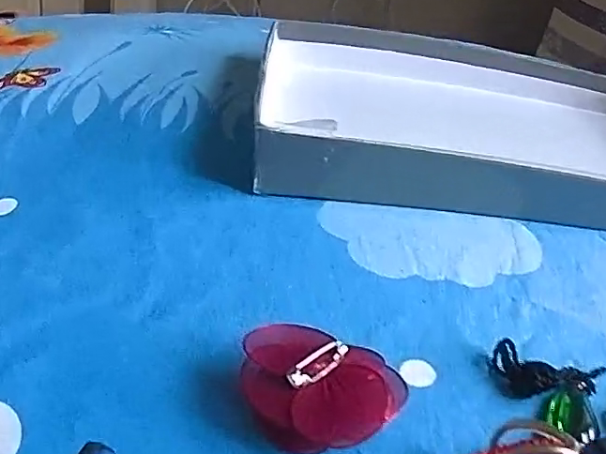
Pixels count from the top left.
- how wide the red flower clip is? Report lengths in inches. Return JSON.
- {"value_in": 1.8}
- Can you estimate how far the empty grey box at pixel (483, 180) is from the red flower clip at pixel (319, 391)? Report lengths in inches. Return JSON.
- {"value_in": 5.6}
